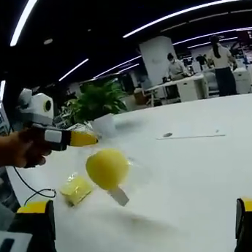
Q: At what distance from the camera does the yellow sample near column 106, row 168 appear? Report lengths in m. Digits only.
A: 0.259
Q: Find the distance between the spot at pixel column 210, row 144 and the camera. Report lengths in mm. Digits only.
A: 438
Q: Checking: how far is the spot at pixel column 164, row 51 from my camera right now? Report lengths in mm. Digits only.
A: 4902
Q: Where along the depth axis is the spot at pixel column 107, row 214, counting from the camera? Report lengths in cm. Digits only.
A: 32.0
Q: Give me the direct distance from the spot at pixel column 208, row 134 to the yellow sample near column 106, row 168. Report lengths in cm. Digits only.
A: 41.4
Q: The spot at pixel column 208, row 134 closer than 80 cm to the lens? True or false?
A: True
